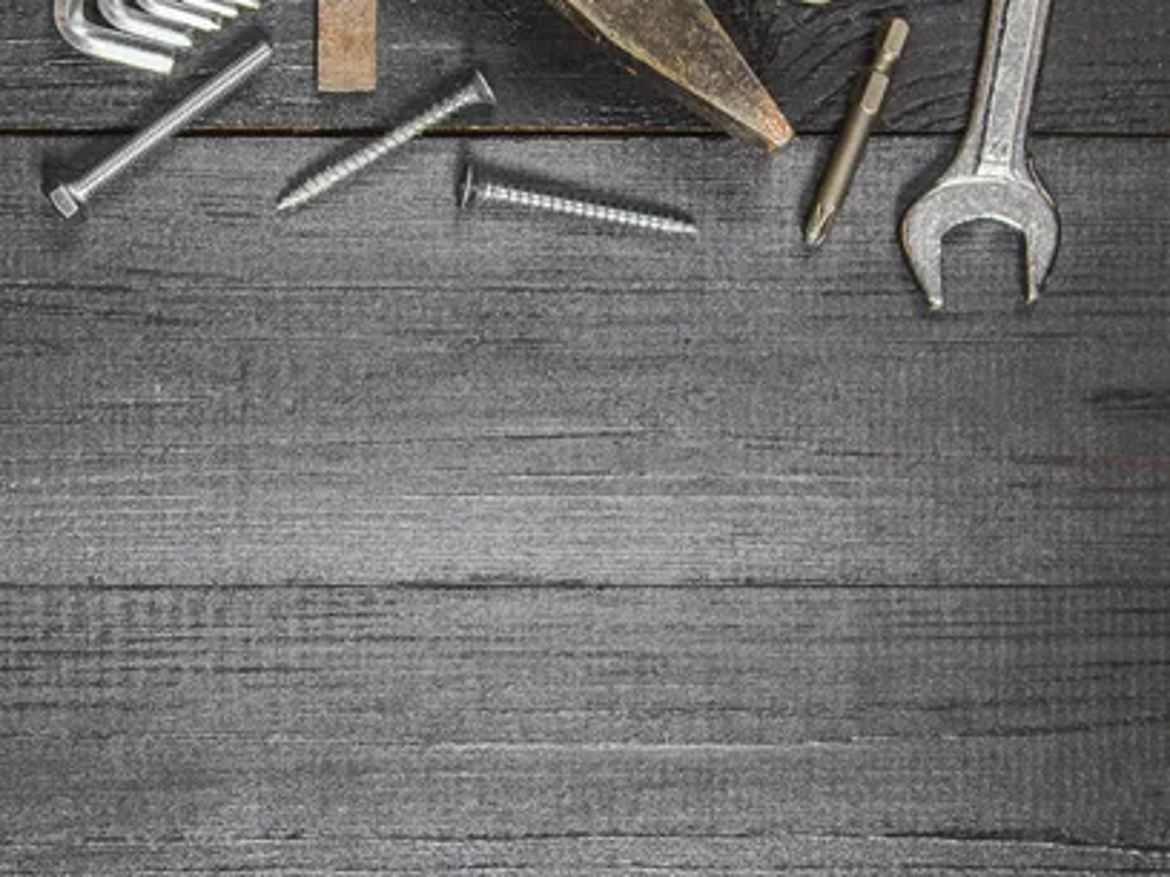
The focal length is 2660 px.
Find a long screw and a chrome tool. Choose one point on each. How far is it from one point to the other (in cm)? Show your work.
Long screw: pixel (563, 204), depth ≈ 66.4 cm
Chrome tool: pixel (855, 136), depth ≈ 66.4 cm
Difference across the image ≈ 7.5 cm
Depth difference = 66.4 − 66.4 = 0.0 cm
Total distance = √(difference across the image² + depth difference²) = √(7.5² + 0.0²) = 7.5 cm
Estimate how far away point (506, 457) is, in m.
0.672
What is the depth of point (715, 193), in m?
0.672
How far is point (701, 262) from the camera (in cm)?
67.3
